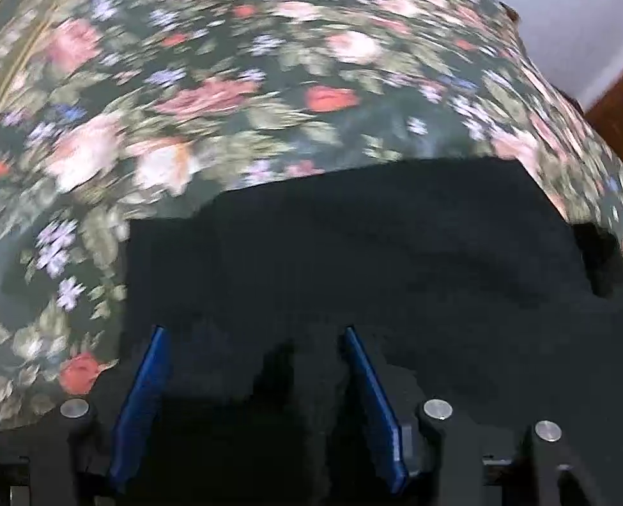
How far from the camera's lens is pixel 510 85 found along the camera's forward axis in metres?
0.274

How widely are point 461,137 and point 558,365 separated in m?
0.135

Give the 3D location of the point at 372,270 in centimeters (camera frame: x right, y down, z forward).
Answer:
(2.1, 0.6, 13.3)

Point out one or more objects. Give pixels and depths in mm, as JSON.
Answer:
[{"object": "black garment", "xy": [381, 269], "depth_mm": 134}, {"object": "floral bedspread", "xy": [227, 34], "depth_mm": 259}]

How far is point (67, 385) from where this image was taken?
12.5 cm

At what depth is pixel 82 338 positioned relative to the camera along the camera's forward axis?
0.435 ft

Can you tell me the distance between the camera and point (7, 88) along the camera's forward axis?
0.654 feet

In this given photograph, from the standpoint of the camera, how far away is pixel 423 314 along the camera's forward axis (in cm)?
12.9

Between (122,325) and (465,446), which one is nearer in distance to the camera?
(465,446)

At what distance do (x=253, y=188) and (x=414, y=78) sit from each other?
14.5cm

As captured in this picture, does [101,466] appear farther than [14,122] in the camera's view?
No

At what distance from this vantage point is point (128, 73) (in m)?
0.249

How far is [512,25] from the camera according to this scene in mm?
566

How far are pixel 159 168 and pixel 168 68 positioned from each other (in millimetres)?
136

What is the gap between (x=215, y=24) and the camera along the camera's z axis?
10.77 inches

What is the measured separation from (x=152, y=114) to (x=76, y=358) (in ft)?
0.433

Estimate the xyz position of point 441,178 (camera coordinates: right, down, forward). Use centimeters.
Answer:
(5.4, -3.0, 15.4)

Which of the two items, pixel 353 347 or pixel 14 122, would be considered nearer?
pixel 353 347
